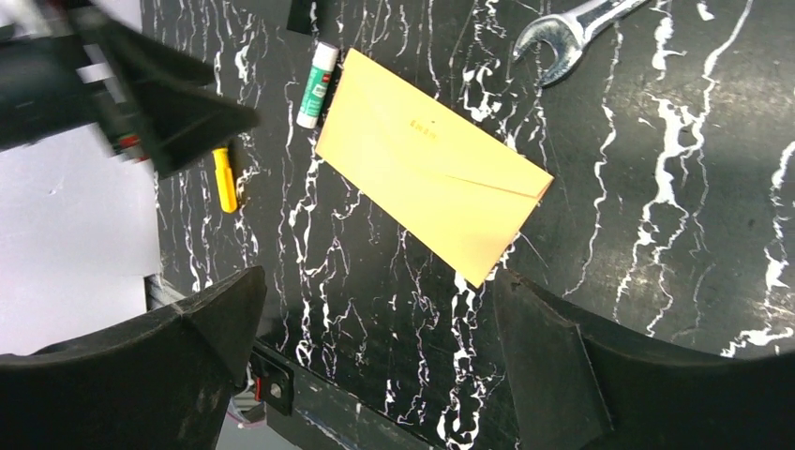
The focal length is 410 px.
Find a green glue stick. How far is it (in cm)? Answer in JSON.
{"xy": [323, 61], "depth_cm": 37.8}
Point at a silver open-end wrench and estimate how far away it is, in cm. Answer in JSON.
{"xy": [567, 30], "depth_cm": 26.0}
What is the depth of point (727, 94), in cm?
22.6
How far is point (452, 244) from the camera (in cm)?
34.5
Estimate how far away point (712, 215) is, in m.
0.238
